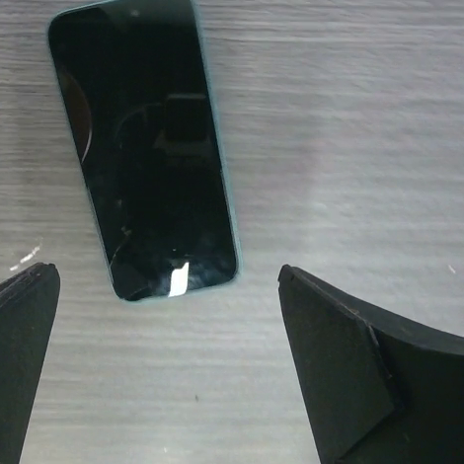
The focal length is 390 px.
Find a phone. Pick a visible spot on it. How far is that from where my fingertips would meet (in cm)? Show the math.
Where the fingertips would meet: pixel (167, 276), depth: about 14.9 cm
Phone: pixel (128, 58), depth: about 17.9 cm
Forward = object depth - fingertip depth = 17.9 - 14.9 = 3.0 cm
Right of the fingertips: about -1.9 cm
Down from the fingertips: about -9.7 cm
Distance = sqrt(forward^2 + right^2 + down^2) = sqrt(3.0^2 + (-1.9)^2 + (-9.7)^2) = 10.3 cm
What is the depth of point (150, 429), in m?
0.235
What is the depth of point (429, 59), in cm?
18.6
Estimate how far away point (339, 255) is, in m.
0.209
